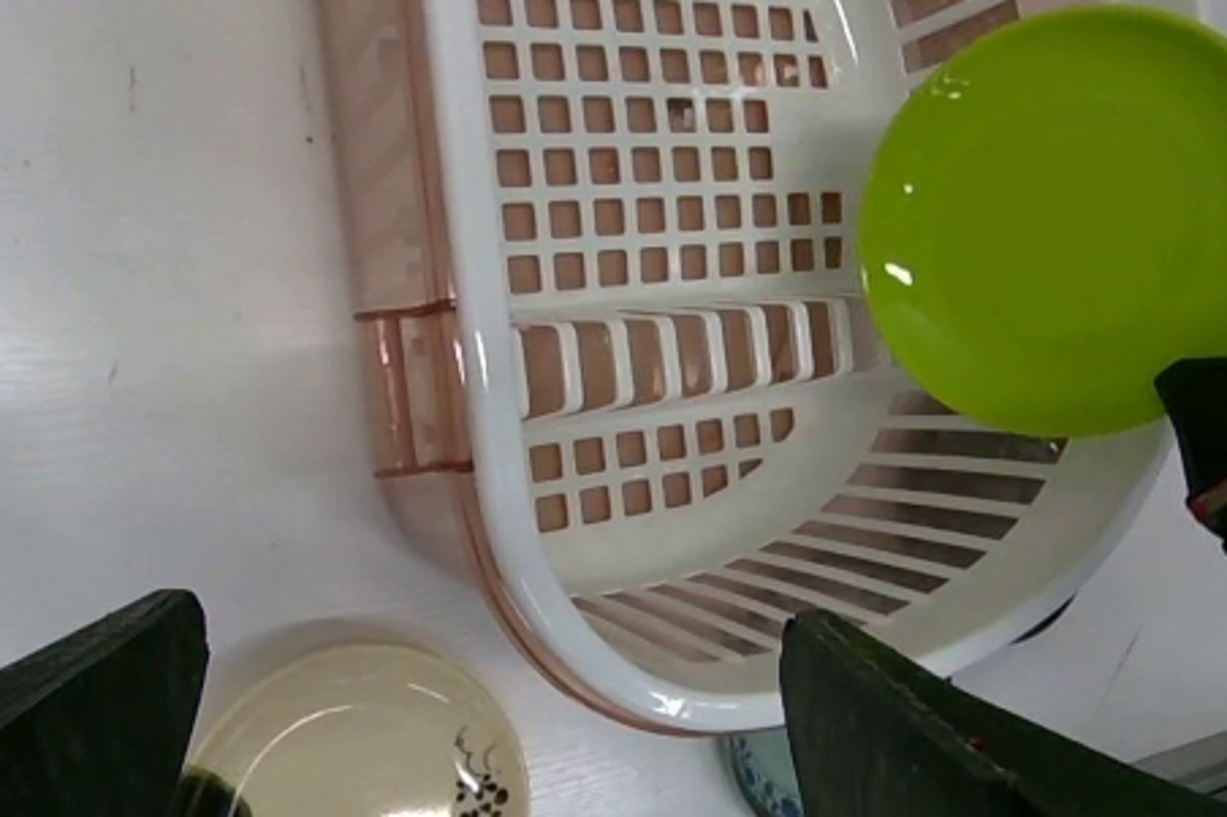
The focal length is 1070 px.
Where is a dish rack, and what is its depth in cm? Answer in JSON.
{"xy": [623, 63], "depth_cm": 46.8}
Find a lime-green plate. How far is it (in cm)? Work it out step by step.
Position in the image: (1087, 207)
Opposite edges: (967, 52), (1183, 358)
Span in pixels = sqrt((1183 - 967)^2 + (358 - 52)^2) = 375 px
Actual span: about 13.6 cm
Distance = focal length * actual span / span in pixels = 1070 * 13.6 / 375 = 38.8 cm
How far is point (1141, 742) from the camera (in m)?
0.677
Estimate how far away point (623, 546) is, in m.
0.478
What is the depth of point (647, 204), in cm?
47.7
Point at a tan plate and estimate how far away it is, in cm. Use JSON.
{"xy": [351, 810], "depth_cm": 43.2}
